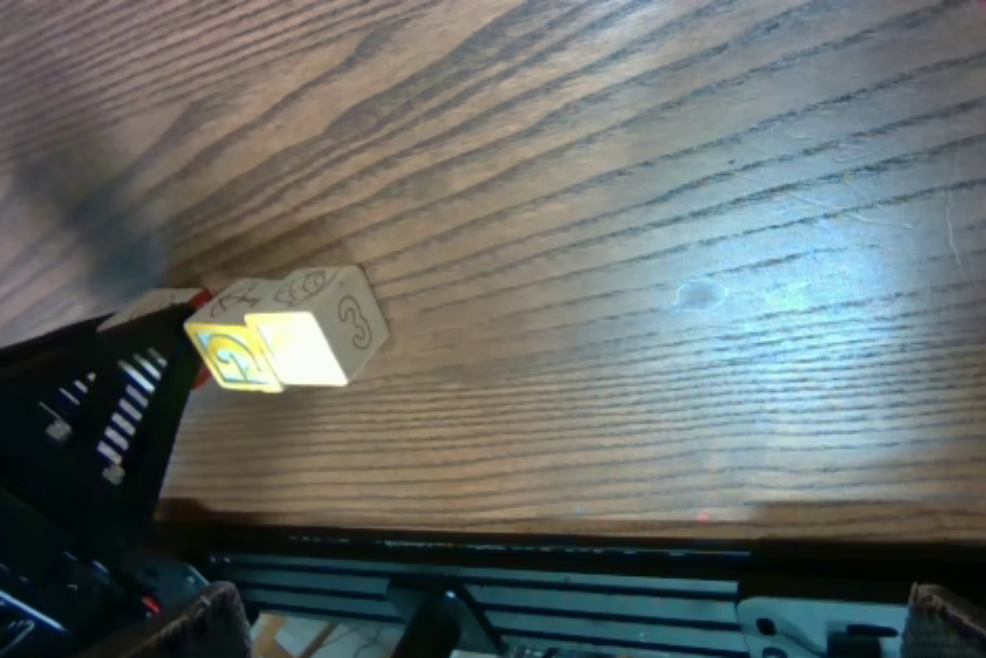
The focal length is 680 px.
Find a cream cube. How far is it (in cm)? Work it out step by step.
Location: (318, 324)
Edge pixels: (269, 356), (372, 298)
Apparent size = √((372 − 269)² + (356 − 298)²) = 118 px
True size ≈ 4.0 cm
Depth = focal length × true size / apparent size = 680 × 4.0 / 118 = 23.1 cm
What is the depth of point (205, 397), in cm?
31.7
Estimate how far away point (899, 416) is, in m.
0.202
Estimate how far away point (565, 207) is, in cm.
19.4
